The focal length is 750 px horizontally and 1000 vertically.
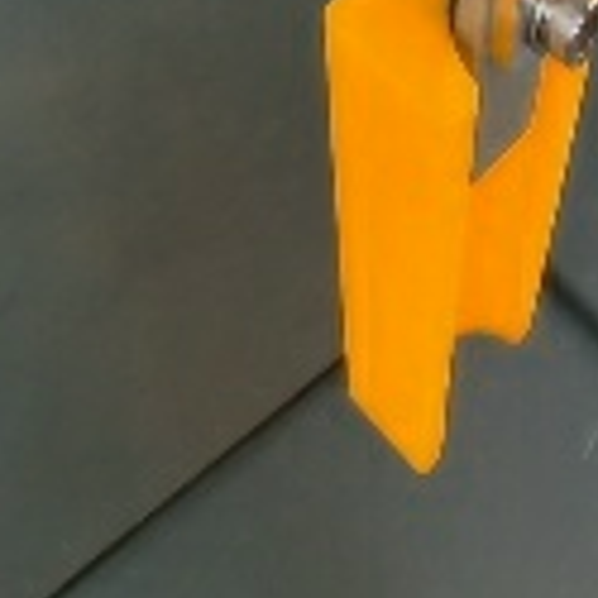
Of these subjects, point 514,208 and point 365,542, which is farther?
point 365,542

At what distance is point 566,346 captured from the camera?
39.9 centimetres

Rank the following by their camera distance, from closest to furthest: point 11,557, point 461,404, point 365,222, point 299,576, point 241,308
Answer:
point 365,222
point 11,557
point 299,576
point 241,308
point 461,404

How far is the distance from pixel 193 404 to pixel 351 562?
8.8cm

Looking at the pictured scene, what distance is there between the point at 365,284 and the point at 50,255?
0.191 metres

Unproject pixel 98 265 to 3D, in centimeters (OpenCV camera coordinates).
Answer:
(-8.3, -1.1, 32.4)

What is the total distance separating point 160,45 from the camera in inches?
13.15

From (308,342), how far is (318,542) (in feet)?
0.241

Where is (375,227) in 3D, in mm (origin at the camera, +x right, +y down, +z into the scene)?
(15, -11, 148)

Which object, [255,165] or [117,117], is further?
[255,165]

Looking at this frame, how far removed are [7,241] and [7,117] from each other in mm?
37

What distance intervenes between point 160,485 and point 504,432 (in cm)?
16.6

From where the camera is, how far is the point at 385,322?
6.57 inches

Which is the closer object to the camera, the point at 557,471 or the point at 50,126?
the point at 50,126

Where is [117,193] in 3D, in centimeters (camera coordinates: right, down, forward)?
(-7.6, -3.4, 32.7)

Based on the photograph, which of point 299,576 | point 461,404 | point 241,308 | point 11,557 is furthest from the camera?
point 461,404

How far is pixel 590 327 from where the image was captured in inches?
15.95

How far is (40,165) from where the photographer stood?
31.3 cm

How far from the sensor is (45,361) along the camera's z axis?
31.6 centimetres

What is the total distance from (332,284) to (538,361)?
0.382ft

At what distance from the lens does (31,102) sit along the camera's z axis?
12.22 inches

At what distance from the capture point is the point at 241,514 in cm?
34.8

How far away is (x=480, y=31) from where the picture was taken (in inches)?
4.49
